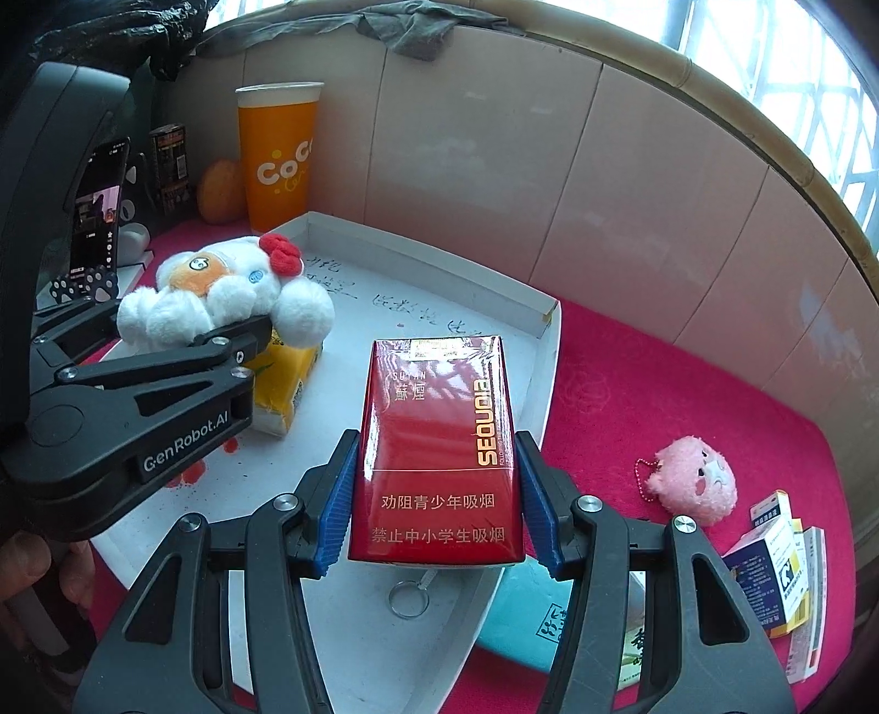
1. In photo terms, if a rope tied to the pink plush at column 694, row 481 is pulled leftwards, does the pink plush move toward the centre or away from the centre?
Toward the centre.
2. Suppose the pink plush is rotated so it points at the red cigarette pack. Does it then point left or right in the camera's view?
Left.
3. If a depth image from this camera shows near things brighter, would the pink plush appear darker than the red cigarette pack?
Yes.
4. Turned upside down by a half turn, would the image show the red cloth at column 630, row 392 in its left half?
Yes.
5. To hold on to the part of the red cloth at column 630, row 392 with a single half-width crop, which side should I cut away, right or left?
Left.
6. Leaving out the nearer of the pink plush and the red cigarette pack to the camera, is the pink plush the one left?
Yes.
